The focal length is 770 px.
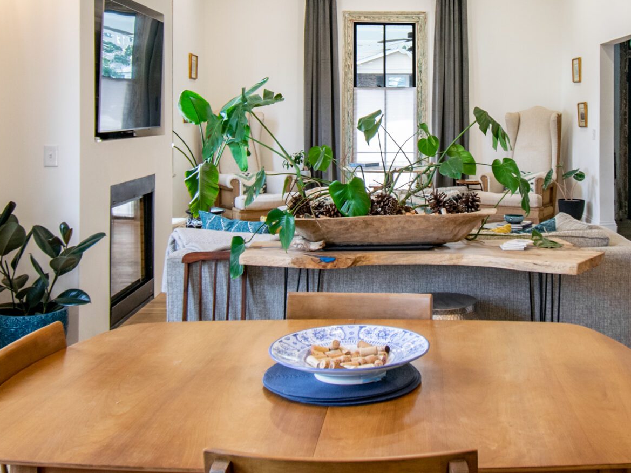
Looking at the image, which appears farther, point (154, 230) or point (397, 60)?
point (397, 60)

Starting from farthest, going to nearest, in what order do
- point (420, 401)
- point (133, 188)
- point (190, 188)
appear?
1. point (133, 188)
2. point (190, 188)
3. point (420, 401)

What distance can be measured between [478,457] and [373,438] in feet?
0.66

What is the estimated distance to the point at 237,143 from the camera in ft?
8.50

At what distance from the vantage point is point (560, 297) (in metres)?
3.05

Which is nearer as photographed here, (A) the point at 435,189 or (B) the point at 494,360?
(B) the point at 494,360

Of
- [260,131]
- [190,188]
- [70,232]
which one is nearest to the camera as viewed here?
[190,188]

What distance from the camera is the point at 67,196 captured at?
3.98 m

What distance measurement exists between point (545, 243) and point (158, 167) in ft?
10.7

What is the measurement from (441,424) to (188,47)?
6.87m

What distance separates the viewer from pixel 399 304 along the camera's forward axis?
221 cm

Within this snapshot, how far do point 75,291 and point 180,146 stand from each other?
161 inches

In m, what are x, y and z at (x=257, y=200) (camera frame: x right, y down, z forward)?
(-0.50, -0.33, 6.85)

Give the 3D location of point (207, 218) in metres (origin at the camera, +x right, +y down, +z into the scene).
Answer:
(-0.61, -0.11, 4.42)

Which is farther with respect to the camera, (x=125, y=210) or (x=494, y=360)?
(x=125, y=210)

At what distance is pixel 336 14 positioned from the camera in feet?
27.5

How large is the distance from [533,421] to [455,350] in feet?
1.42

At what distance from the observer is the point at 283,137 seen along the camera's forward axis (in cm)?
859

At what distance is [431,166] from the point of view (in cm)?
288

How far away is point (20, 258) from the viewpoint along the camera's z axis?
3801mm

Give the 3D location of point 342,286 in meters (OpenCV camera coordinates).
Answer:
(0.11, 0.20, 3.24)

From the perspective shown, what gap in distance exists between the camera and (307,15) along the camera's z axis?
8300 millimetres

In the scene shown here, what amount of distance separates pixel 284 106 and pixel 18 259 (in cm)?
517
